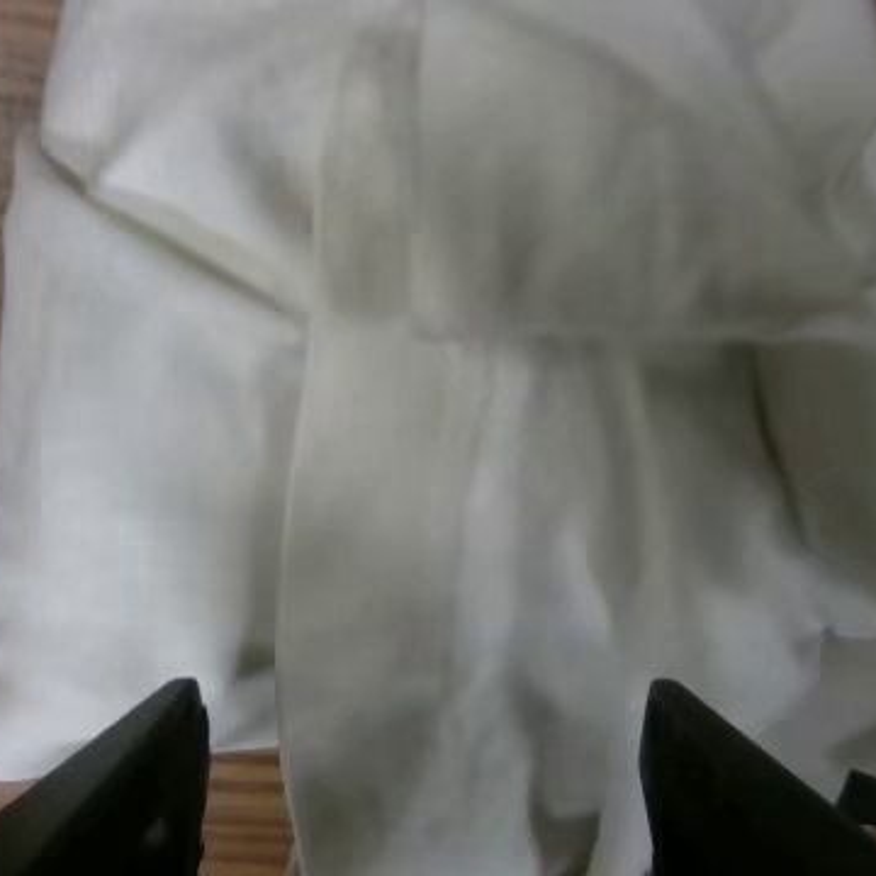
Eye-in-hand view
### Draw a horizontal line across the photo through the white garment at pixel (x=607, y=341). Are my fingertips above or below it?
Below

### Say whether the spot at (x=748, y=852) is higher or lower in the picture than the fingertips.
Lower

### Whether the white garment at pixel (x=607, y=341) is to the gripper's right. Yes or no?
Yes

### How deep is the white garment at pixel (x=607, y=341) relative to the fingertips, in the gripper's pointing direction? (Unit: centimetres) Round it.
8

